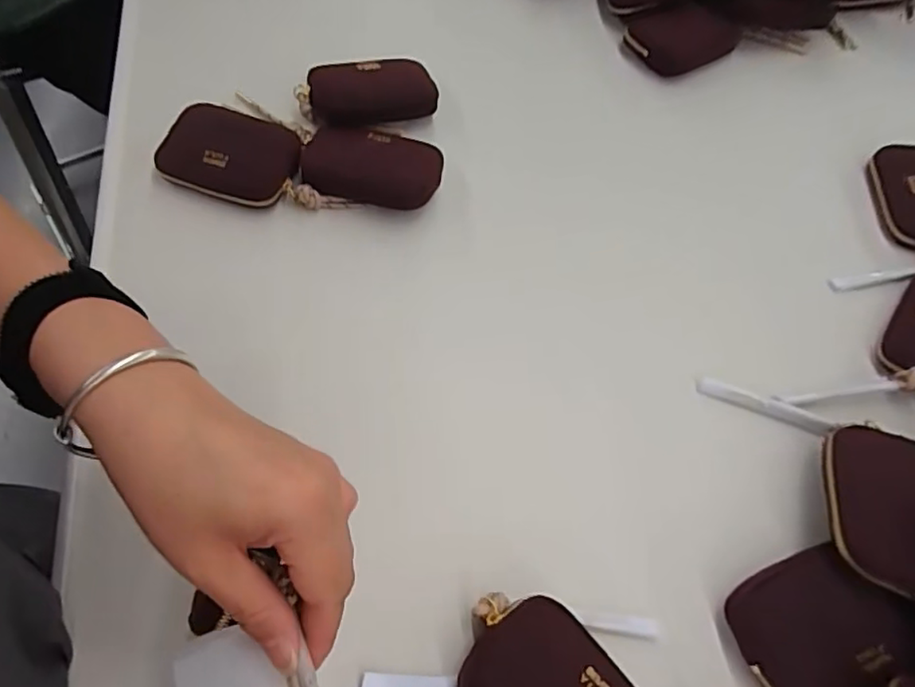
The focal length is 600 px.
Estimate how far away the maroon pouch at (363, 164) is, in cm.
52.6
